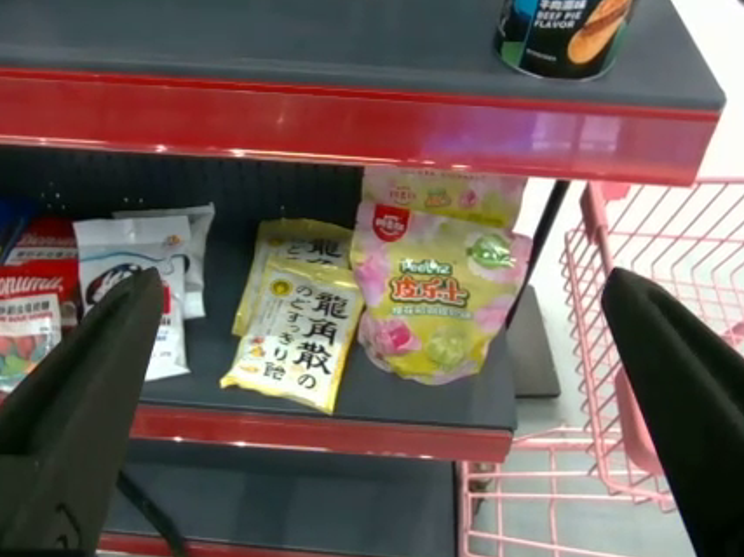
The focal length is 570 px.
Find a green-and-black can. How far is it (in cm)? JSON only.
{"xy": [560, 32], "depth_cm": 27.9}
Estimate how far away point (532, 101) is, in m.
0.30
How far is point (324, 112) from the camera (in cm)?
30.5
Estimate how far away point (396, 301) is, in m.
0.60
